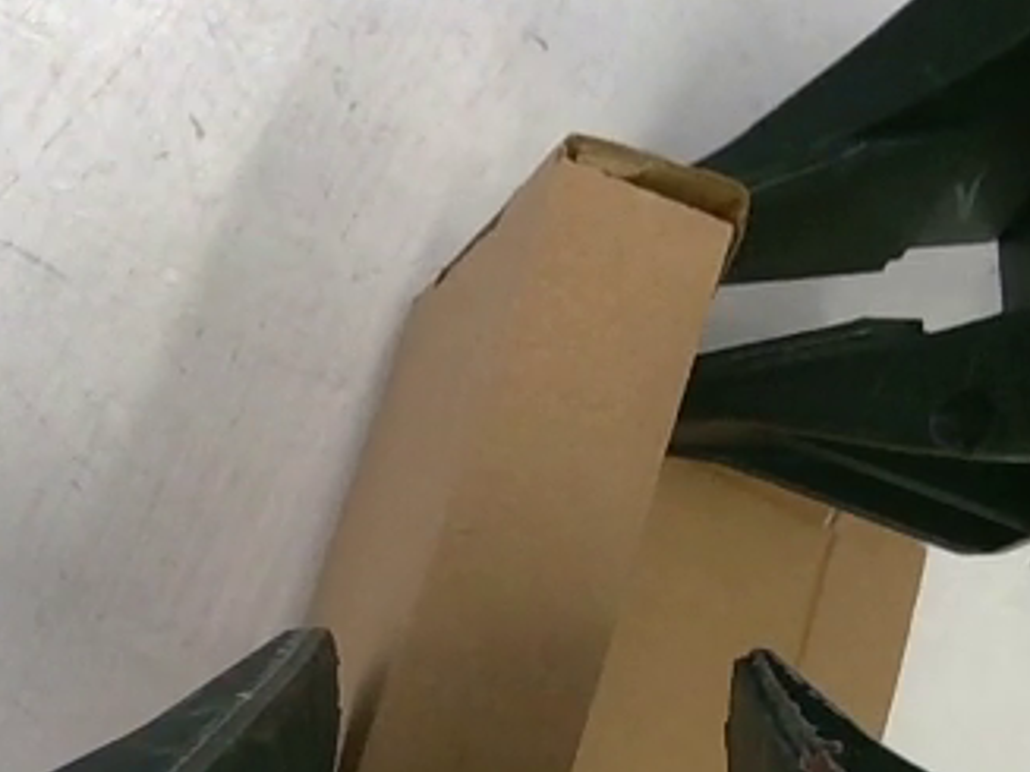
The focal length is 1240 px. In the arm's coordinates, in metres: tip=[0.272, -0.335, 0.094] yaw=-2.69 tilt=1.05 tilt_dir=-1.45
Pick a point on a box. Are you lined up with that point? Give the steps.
Box: pixel (518, 543)
Spot straight below the gripper: (528, 670)
Offset right in the image: about -0.003 m
Offset up in the image: about 0.015 m
Image right, in the arm's axes = (cos(yaw), sin(yaw)) = (cos(-2.69), sin(-2.69)) = (-0.900, -0.436)
Image up, in the arm's axes = (-sin(yaw), cos(yaw)) = (0.436, -0.900)
Move = offset right * image right + offset up * image up = -0.003 * (-0.900, -0.436) + 0.015 * (0.436, -0.900) = (0.009, -0.012) m
New position = tip + move = (0.272, -0.335) + (0.009, -0.012) = (0.281, -0.347) m
Distance to move = sqrt(0.009^2 + (-0.012)^2) = 0.015 m
Lined up (within 0.02 m)? 0.015 < 0.02, so yes
